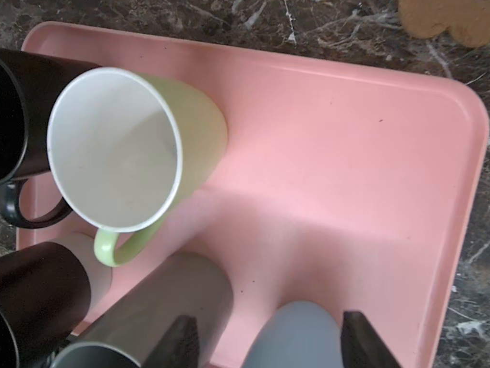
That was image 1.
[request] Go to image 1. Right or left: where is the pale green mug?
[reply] Left
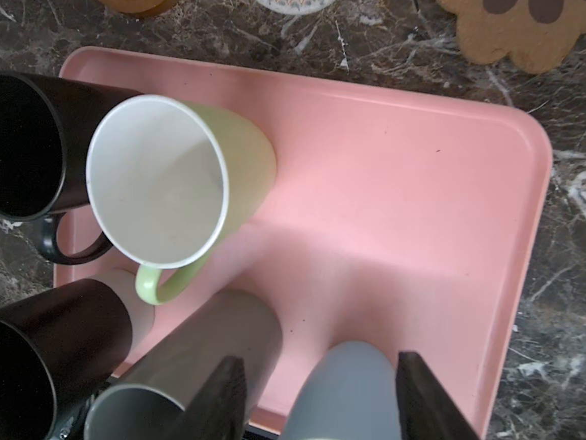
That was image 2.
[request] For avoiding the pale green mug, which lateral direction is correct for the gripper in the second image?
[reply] Right
